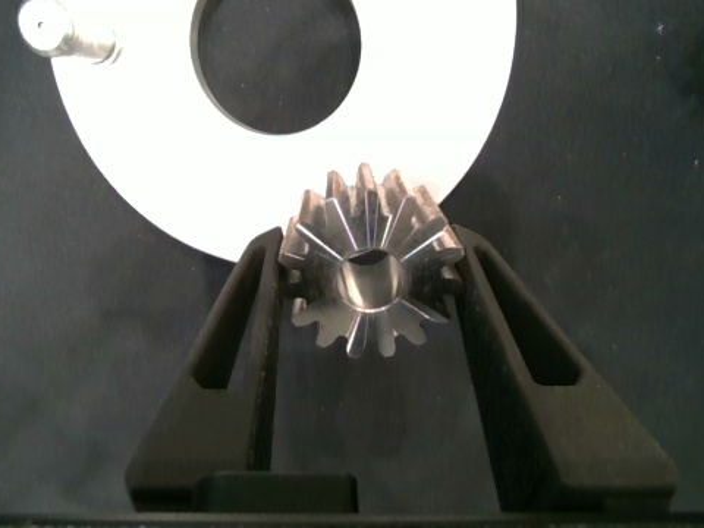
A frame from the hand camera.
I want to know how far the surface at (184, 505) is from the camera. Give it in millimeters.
62 millimeters.
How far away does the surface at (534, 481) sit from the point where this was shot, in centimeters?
7.2 centimeters.
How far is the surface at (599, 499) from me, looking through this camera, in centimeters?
6.5 centimeters.
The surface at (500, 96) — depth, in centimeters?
14.2 centimeters.
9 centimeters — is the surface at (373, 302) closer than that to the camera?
No.
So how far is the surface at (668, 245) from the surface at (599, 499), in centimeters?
12.6 centimeters.
